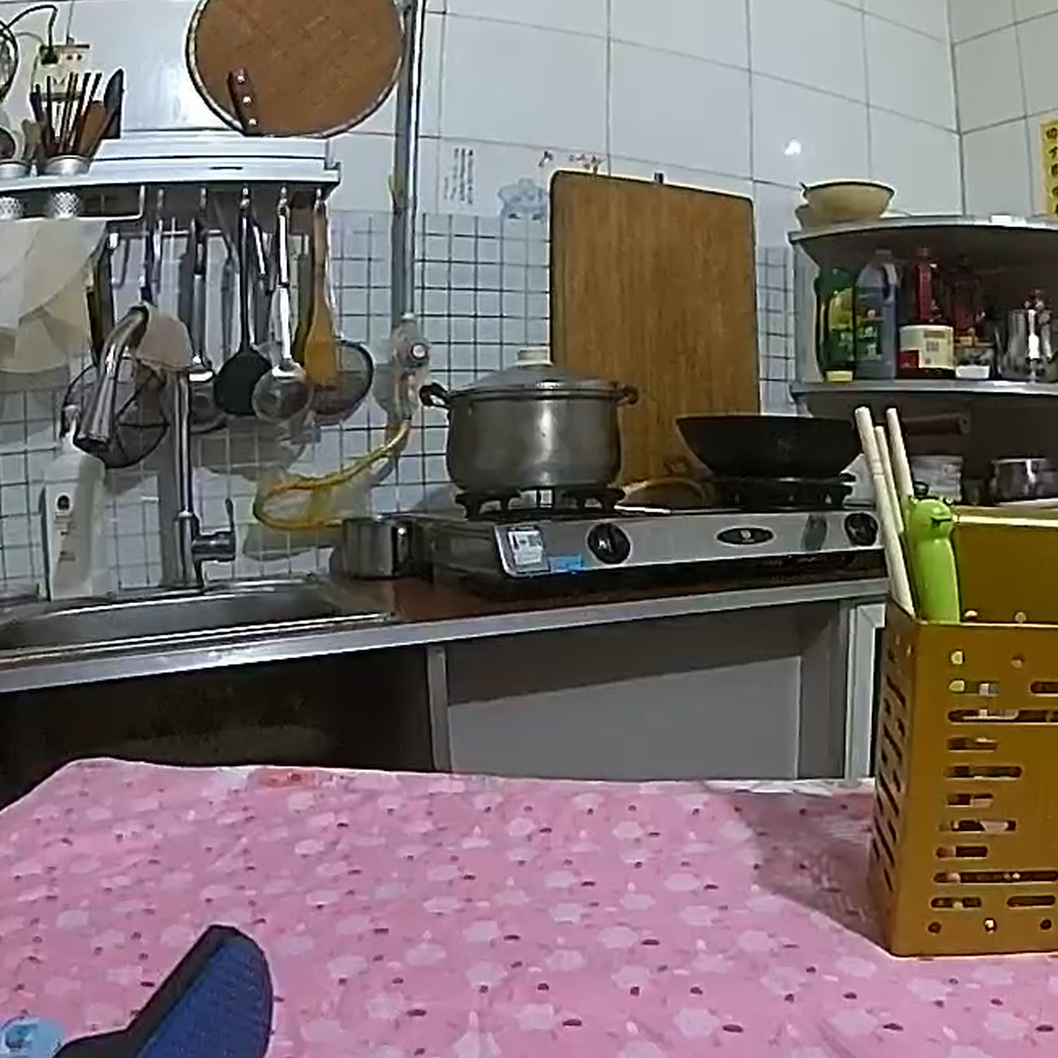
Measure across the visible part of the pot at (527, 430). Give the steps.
Actual span ≈ 17.0 cm
Opposite edges: (526, 363), (535, 489)
Span in pixels = sqrt((535 - 526)^2 + (489 - 363)^2) = 126 px
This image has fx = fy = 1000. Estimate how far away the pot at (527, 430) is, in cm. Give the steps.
Distance = focal length * actual span / span in pixels = 1000 * 17.0 / 126 = 134.9 cm
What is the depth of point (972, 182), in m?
2.136
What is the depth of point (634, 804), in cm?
51.0
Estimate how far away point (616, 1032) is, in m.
0.310
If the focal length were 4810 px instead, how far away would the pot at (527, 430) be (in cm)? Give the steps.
Distance = focal length * actual span / span in pixels = 4810 * 17.0 / 126 = 649.0 cm
